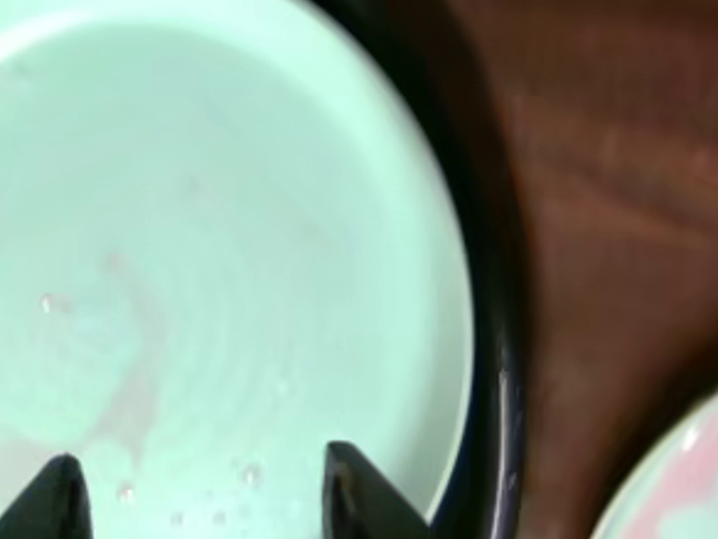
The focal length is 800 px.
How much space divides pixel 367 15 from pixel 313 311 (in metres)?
0.08

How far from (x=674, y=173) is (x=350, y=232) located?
0.08 metres

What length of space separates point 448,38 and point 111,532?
6.51 inches

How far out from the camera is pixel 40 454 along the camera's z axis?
8.87 inches

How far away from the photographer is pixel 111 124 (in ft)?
0.68

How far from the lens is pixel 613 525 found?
0.21m

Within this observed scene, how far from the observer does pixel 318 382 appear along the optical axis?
212 mm

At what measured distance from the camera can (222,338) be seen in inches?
8.46

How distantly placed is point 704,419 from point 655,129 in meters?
0.07

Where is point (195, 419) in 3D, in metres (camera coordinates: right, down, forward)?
(-0.045, 0.042, 0.219)

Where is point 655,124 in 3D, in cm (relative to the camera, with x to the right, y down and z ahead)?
(7.1, -3.6, 21.5)

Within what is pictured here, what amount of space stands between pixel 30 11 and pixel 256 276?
9.5 centimetres

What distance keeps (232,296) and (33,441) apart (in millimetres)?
77

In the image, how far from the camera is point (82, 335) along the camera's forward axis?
8.63 inches

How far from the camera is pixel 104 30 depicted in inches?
7.95

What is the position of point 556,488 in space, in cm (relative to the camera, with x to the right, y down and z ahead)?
(5.0, 5.7, 22.9)

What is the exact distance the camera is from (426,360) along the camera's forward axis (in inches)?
8.08

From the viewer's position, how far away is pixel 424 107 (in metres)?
0.21
